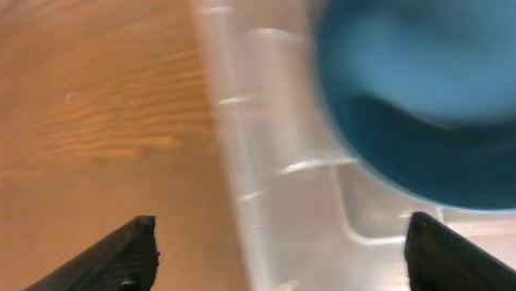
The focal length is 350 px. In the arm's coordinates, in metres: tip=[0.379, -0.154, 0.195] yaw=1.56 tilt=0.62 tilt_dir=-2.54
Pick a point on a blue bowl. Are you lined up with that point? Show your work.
Blue bowl: at (466, 58)
Going straight down, the gripper lands at: (367, 160)
Gap right in the image: about 0.068 m
Gap up in the image: about 0.073 m
Image right, in the arm's axes = (cos(yaw), sin(yaw)) = (cos(1.56), sin(1.56)) = (0.011, 1.000)
Image up, in the arm's axes = (-sin(yaw), cos(yaw)) = (-1.000, 0.011)
Move = gap right * image right + gap up * image up = 0.068 * (0.011, 1.000) + 0.073 * (-1.000, 0.011) = (-0.072, 0.069) m
Target = tip + move = (0.379, -0.154) + (-0.072, 0.069) = (0.307, -0.085) m
Length of the move = sqrt((-0.072)^2 + 0.069^2) = 0.100 m
Lined up (within 0.02 m)? 0.100 >= 0.02, so no
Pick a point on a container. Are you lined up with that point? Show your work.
Container: at (322, 217)
Going straight down, the gripper lands at: (367, 160)
Gap right in the image: about -0.038 m
Gap up in the image: about -0.051 m
Image right, in the arm's axes = (cos(yaw), sin(yaw)) = (cos(1.56), sin(1.56)) = (0.011, 1.000)
Image up, in the arm's axes = (-sin(yaw), cos(yaw)) = (-1.000, 0.011)
Move = gap right * image right + gap up * image up = -0.038 * (0.011, 1.000) + (-0.051) * (-1.000, 0.011) = (0.051, -0.039) m
Target = tip + move = (0.379, -0.154) + (0.051, -0.039) = (0.430, -0.193) m
Length of the move = sqrt(0.051^2 + (-0.039)^2) = 0.064 m
Lined up (within 0.02 m)? 0.064 >= 0.02, so no
